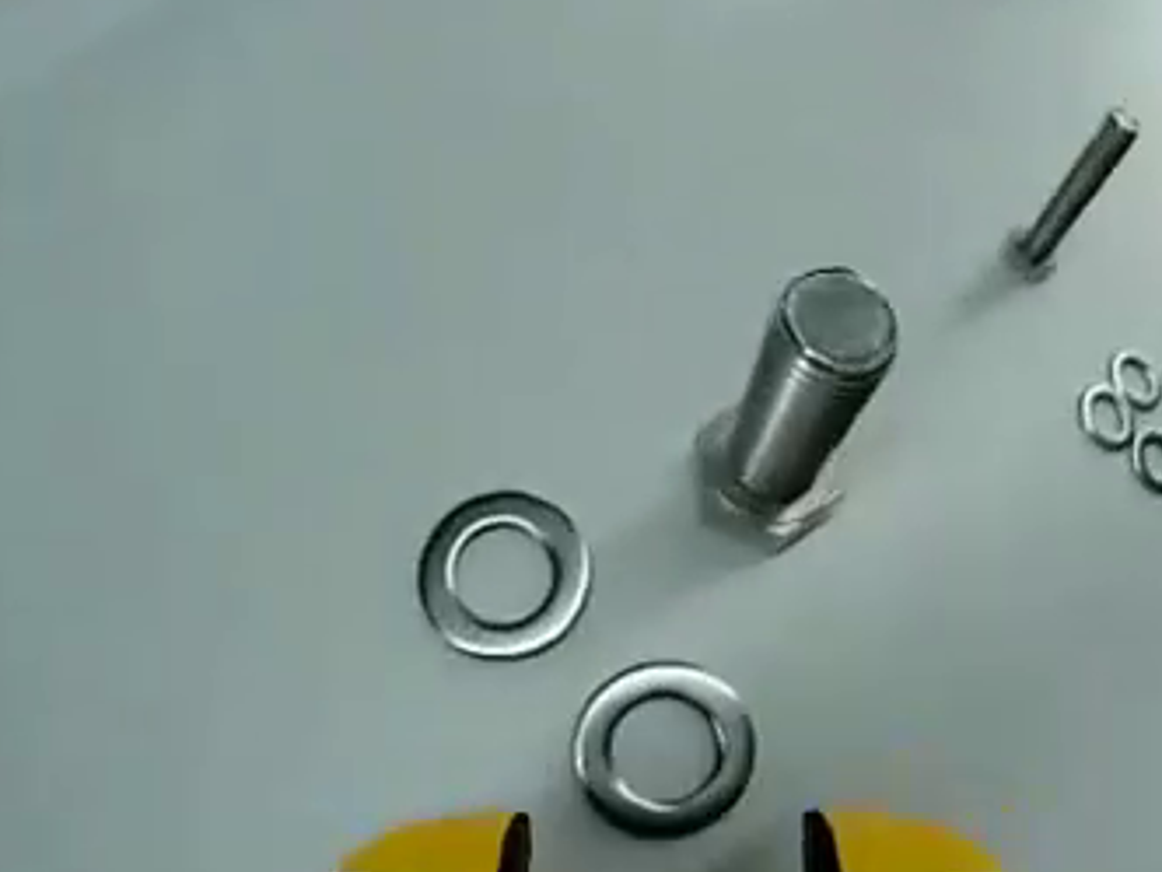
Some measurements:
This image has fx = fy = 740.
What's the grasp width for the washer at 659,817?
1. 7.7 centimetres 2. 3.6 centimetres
2. 3.6 centimetres
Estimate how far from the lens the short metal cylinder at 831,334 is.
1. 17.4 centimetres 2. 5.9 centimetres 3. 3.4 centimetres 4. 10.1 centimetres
4. 10.1 centimetres
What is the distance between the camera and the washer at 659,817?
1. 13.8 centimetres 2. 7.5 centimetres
1. 13.8 centimetres
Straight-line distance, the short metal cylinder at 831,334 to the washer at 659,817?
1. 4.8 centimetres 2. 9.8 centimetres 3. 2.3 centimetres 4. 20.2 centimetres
2. 9.8 centimetres
